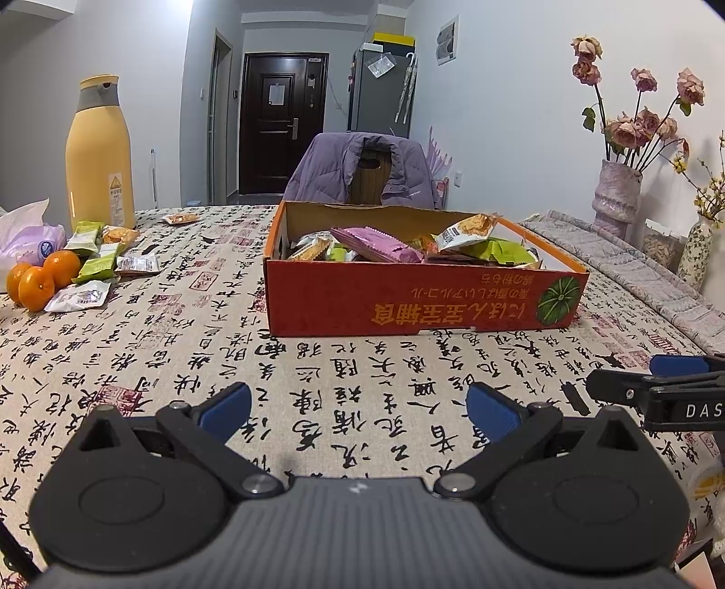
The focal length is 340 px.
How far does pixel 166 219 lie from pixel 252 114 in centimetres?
426.6

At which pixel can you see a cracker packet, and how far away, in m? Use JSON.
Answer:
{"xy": [466, 229], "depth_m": 0.347}

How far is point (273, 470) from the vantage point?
16.4 cm

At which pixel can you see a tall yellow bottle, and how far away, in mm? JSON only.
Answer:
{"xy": [99, 153], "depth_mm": 404}

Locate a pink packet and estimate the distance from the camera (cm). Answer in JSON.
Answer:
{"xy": [375, 244], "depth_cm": 31.1}

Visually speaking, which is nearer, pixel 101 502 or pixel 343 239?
pixel 101 502

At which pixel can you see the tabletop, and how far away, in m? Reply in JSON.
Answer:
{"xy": [150, 344], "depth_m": 0.247}

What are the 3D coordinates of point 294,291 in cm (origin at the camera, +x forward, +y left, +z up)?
(25.8, 5.1, 0.9)

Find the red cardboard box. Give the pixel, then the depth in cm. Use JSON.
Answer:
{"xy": [408, 303], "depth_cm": 27.8}

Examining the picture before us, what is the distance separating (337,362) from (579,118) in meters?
1.211

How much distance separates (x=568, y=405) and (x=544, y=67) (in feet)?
4.626

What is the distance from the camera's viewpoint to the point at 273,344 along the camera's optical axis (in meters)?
0.267

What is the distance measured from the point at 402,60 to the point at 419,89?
37.1 cm

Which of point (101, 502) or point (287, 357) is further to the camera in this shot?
point (287, 357)

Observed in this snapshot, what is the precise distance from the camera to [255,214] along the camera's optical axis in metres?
0.643

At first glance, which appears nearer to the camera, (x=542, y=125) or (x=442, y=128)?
(x=542, y=125)

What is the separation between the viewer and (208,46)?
2274 millimetres

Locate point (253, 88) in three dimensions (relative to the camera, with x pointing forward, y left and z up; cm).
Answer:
(375.1, 143.7, 288.8)

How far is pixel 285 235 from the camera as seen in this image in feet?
1.423

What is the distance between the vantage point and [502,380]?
0.247 meters

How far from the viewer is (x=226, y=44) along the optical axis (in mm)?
2771

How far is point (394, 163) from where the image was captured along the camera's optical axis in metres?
1.179
